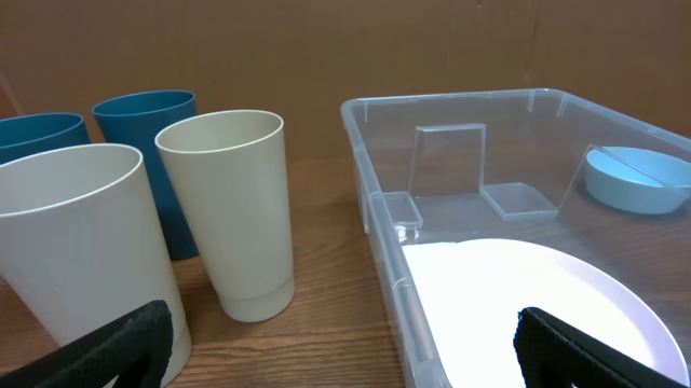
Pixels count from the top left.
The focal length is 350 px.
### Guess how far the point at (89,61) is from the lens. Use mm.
511 mm

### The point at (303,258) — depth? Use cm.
38.2 cm

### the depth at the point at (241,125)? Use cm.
29.2 cm

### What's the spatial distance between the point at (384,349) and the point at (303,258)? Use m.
0.139 m

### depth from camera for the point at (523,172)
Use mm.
488 mm

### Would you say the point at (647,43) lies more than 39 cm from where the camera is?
yep

